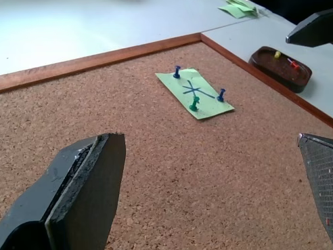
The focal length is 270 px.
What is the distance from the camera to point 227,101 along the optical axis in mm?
283

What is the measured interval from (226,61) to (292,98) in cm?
9.8

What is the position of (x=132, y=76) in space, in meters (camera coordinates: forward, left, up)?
(0.273, 0.034, 0.049)

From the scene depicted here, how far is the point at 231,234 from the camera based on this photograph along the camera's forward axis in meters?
0.170

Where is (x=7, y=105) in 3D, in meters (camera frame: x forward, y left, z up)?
(0.205, 0.119, 0.015)

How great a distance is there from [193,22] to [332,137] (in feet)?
0.959

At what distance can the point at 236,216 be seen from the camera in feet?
0.592

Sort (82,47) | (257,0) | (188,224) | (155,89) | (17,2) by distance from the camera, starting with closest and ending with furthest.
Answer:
1. (188,224)
2. (155,89)
3. (82,47)
4. (17,2)
5. (257,0)

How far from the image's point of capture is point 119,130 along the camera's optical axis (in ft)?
0.701

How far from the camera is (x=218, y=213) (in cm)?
17.9

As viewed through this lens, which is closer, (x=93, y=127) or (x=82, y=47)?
(x=93, y=127)

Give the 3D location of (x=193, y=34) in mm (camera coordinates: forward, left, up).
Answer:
(384, -40, 130)

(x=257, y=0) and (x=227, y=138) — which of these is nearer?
(x=227, y=138)

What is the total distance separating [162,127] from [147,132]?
15 mm

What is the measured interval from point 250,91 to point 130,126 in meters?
0.163

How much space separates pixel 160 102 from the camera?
252 mm

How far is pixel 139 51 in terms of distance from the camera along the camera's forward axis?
310 millimetres

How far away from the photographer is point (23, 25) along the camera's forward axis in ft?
1.017

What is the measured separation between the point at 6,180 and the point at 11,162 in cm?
1.4

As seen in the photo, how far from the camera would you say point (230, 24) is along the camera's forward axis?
1.644 feet

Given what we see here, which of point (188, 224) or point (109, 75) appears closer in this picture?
point (188, 224)

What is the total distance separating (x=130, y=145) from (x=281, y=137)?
152 mm

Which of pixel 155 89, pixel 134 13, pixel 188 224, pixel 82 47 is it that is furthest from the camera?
pixel 134 13
